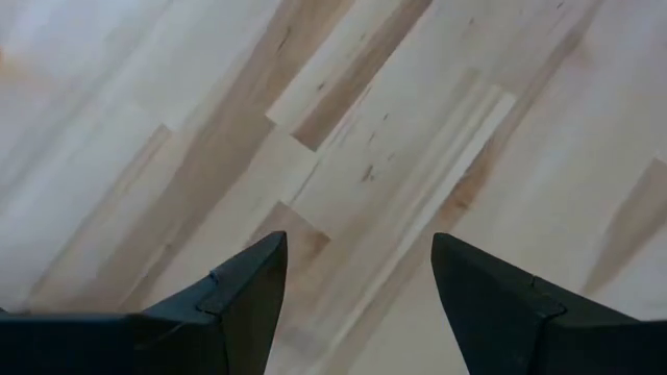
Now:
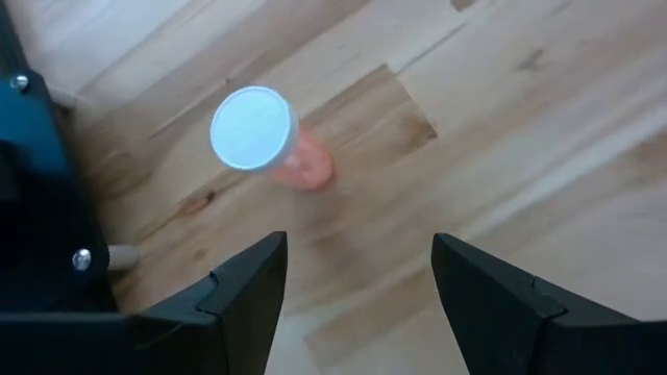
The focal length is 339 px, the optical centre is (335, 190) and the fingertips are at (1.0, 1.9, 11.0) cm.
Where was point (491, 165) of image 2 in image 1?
[367, 248]
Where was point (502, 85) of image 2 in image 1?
[357, 194]
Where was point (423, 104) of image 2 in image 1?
[313, 222]
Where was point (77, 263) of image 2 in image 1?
out of view
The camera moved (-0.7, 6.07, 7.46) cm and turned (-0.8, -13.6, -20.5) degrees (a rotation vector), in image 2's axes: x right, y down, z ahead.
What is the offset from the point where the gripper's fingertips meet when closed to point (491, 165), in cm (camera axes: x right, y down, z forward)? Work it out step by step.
In image 1: (367, 248)
Lens distortion: small
Corrected for the turn = (367, 248) rotated by (0.8, 13.6, 20.5) degrees = (427, 268)
Disparity in y = 268 - 165 = 103 px
Pixels from centre = 268 - 190 = 78 px
Depth = (focal length · move down - pixels from centre · move ahead) / disparity = (339 · 6.07 - 78 · 7.46) / 103 = (2057.73 - 581.88) / 103 = 1475.85 / 103 = 14.3 cm
Right of the camera = (x - centre x) · depth / focal length = (491 - 335) · 14.3 / 339 = 6.6 cm
Down from the camera = (y - centre y) · depth / focal length = (165 - 190) · 14.3 / 339 = -1.1 cm
Offset = (right, down, depth) - fingertips = (6.6, -1.1, 14.3) - (1.0, 1.9, 11.0) = (5.6, -3.0, 3.3) cm
Between the fingers? no
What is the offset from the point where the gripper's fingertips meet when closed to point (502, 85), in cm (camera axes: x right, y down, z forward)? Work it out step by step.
In image 1: (357, 194)
Lens distortion: small
Corrected for the turn = (357, 194) rotated by (0.8, 13.6, 20.5) degrees = (437, 212)
Disparity in y = 212 - 85 = 127 px
Pixels from centre = 212 - 190 = 22 px
Depth = (focal length · move down - pixels from centre · move ahead) / disparity = (339 · 6.07 - 22 · 7.46) / 127 = (2057.73 - 164.12) / 127 = 1893.61 / 127 = 14.9 cm
Right of the camera = (x - centre x) · depth / focal length = (502 - 335) · 14.9 / 339 = 7.3 cm
Down from the camera = (y - centre y) · depth / focal length = (85 - 190) · 14.9 / 339 = -4.6 cm
Offset = (right, down, depth) - fingertips = (7.3, -4.6, 14.9) - (1.0, 1.9, 11.0) = (6.3, -6.5, 3.9) cm
Between the fingers? no
